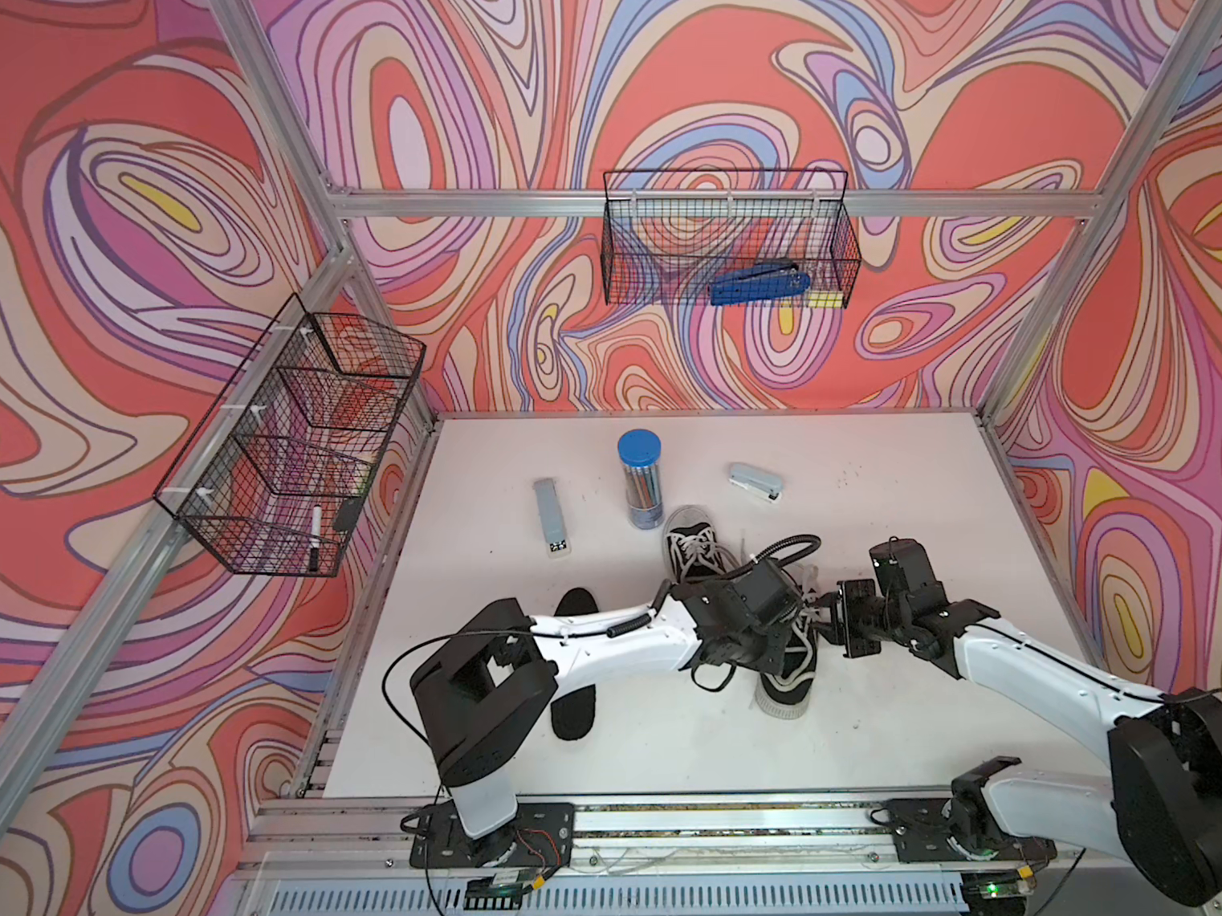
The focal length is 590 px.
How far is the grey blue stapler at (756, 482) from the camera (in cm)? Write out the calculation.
Opposite edges: (728, 468), (784, 495)
Actual span ≈ 11.3 cm
Span in pixels = √((784 - 728)² + (495 - 468)²) = 62 px
Distance = focal length · actual span / span in pixels = 590 · 11.3 / 62 = 107.5 cm
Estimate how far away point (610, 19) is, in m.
0.762
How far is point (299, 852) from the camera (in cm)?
74.2
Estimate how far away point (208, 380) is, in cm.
69.2
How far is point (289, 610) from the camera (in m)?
0.845
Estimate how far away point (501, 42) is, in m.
0.776
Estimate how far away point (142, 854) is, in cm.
60.0
